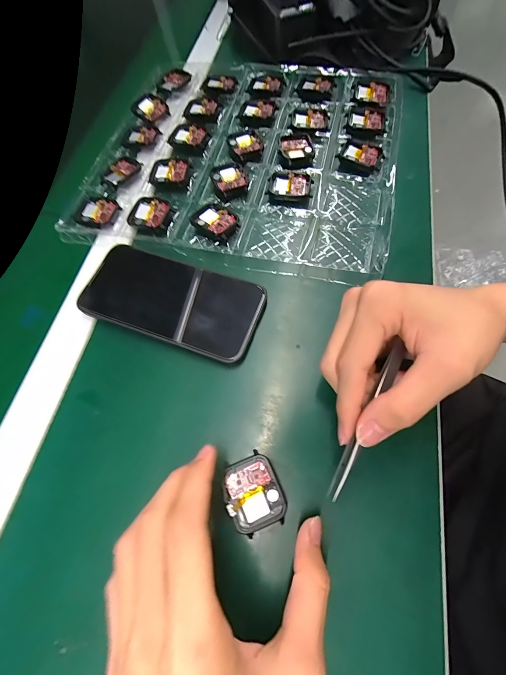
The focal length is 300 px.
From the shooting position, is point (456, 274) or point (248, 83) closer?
point (248, 83)

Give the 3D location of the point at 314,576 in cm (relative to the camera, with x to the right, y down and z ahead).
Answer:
(3.3, 12.9, 16.1)

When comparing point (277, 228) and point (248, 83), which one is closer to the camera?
point (277, 228)

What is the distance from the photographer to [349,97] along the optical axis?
37.1 centimetres

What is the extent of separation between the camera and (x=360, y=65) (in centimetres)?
40.0

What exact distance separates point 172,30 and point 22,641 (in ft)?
5.431

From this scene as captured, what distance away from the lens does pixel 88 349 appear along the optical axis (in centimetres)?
27.0

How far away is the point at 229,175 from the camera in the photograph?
329mm

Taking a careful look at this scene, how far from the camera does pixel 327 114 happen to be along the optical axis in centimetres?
36.8

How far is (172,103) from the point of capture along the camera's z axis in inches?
16.00

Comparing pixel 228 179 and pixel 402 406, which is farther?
pixel 228 179

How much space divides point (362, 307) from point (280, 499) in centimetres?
13.8

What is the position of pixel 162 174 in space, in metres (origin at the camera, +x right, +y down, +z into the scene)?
(-0.101, -0.184, 0.334)

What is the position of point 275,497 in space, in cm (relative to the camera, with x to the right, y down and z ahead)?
(1.5, 10.9, 20.2)

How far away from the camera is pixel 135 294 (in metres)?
0.270

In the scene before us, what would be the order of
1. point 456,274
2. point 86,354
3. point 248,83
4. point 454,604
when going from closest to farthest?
1. point 86,354
2. point 454,604
3. point 248,83
4. point 456,274

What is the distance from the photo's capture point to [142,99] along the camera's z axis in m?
0.397

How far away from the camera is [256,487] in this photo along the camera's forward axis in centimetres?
20.7

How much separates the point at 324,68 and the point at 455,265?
886 millimetres

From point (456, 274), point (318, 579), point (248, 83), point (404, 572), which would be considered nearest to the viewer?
point (318, 579)

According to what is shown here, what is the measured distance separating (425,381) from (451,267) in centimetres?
108.9

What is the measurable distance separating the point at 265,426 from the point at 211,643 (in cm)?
12.5

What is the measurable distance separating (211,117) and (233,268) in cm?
22.9
